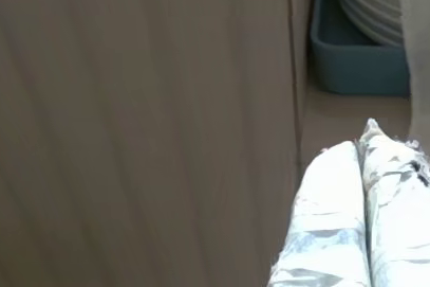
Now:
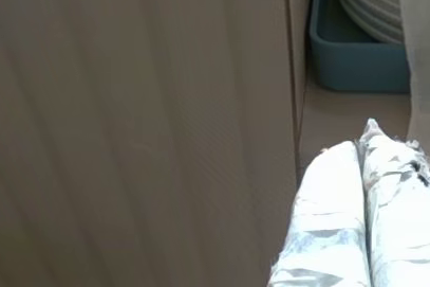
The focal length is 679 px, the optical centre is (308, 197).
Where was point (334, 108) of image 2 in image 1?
[334, 110]
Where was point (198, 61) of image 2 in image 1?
[200, 63]
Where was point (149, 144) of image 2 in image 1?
[151, 145]
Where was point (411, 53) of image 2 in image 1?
[411, 56]
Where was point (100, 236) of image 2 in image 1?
[101, 237]
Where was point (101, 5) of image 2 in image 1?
[105, 7]
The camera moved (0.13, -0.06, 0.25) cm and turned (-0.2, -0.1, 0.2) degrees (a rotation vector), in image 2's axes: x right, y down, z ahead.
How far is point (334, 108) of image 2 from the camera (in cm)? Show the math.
Same point in image 1: (334, 110)
Lens distortion: small
Corrected for the turn = (334, 110) rotated by (0.2, 0.1, -0.2) degrees = (335, 107)
Disparity in x = 335 − 334 = 1 px, too small to triangulate
Depth ≈ 48.0 cm
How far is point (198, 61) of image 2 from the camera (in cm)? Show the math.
Same point in image 1: (200, 63)
Lens distortion: small
Corrected for the turn = (200, 63) rotated by (0.2, 0.1, -0.2) degrees = (201, 61)
Disparity in x = 201 − 198 = 3 px, too small to triangulate
Depth ≈ 38.4 cm
